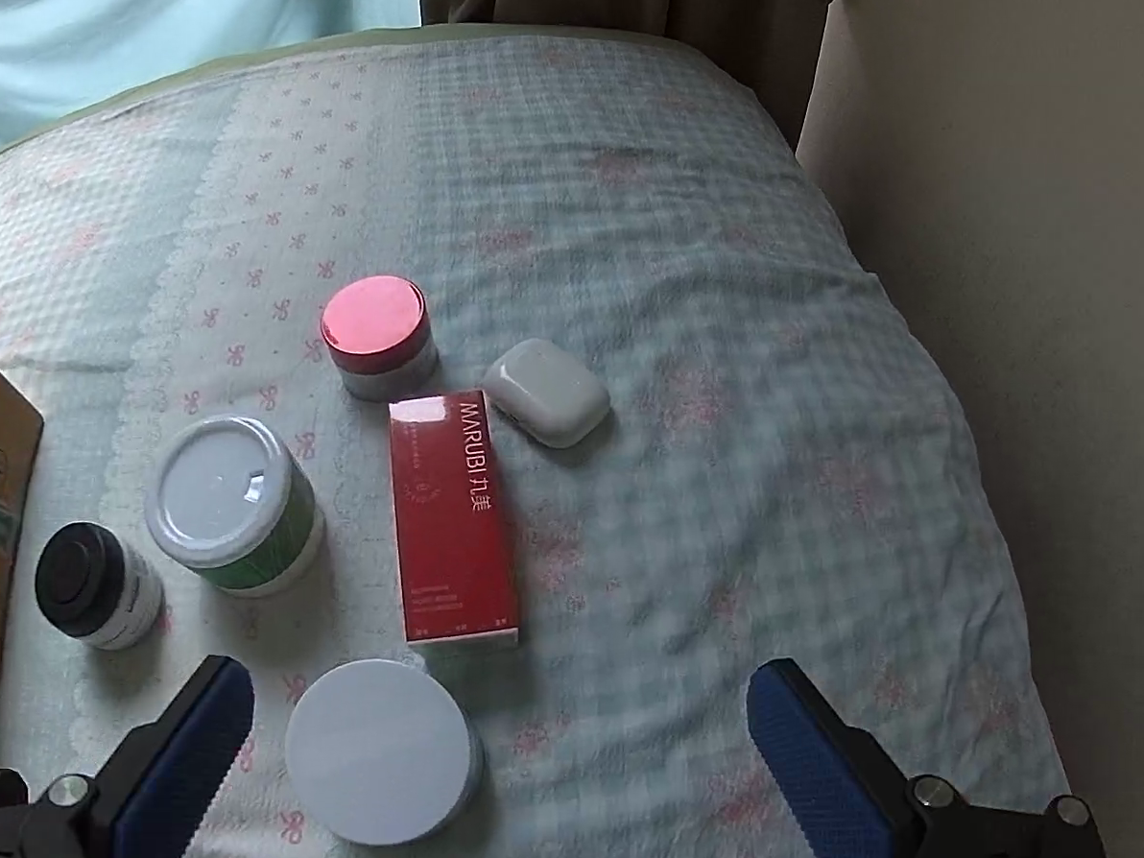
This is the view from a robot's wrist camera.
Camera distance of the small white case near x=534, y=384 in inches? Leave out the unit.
10.9
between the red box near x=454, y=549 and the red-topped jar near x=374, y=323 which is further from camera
red-topped jar
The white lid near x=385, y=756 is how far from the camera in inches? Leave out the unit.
7.5
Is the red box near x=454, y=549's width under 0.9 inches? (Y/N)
N
